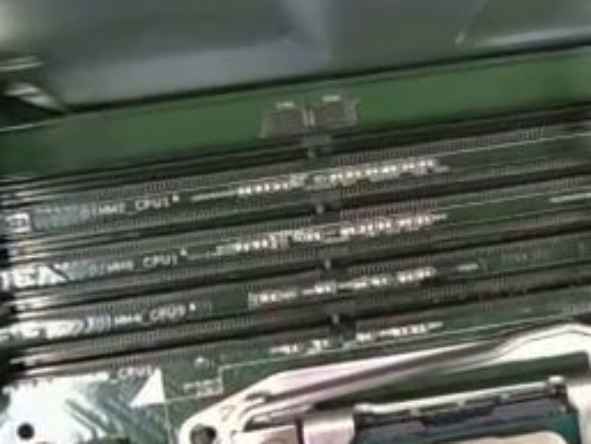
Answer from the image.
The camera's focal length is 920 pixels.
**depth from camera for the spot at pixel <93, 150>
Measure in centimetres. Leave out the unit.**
17.3

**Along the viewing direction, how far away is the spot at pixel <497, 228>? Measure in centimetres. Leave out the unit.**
16.8

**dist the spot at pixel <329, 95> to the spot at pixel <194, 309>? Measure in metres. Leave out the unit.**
0.047

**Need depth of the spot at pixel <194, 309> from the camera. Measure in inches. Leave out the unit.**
6.8

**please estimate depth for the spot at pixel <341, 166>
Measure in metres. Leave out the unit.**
0.170

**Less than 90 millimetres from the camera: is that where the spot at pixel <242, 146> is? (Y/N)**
N

